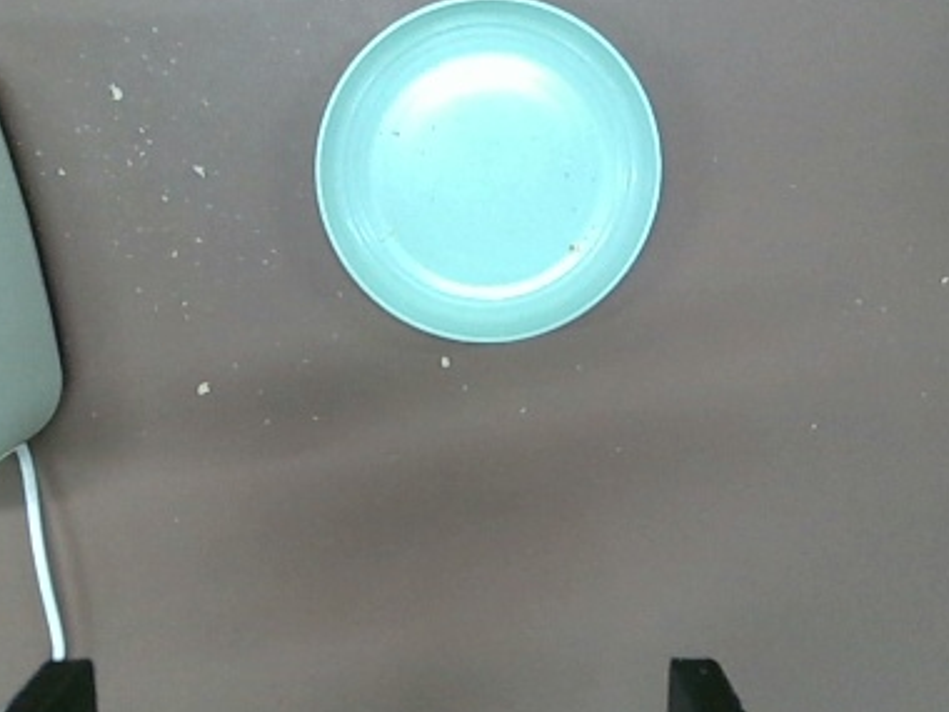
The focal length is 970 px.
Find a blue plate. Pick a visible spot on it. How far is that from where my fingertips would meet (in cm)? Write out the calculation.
Where the fingertips would meet: at (387, 678), depth ≈ 16.4 cm
Blue plate: at (485, 141), depth ≈ 57.1 cm
Forward = object depth - fingertip depth = 57.1 - 16.4 = 40.7 cm
Right of the fingertips ≈ 3.3 cm
Down from the fingertips ≈ -16.3 cm
Distance = √(forward² + right² + down²) = √(40.7² + 3.3² + (-16.3)²) = 44.0 cm
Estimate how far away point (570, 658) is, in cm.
64.3
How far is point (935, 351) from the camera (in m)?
0.60
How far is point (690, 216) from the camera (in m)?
0.59
